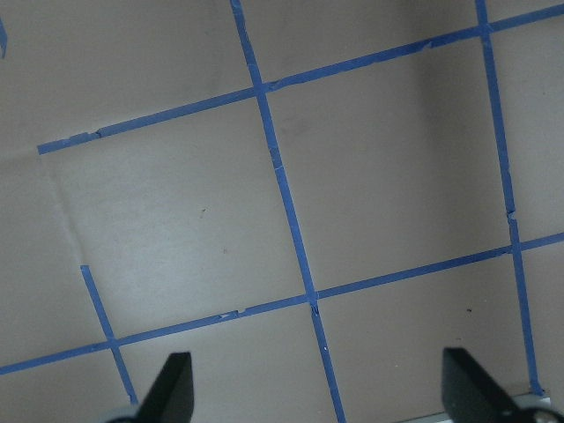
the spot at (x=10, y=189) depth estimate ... 458 mm
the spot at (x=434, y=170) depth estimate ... 450 mm
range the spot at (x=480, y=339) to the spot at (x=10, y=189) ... 574 mm
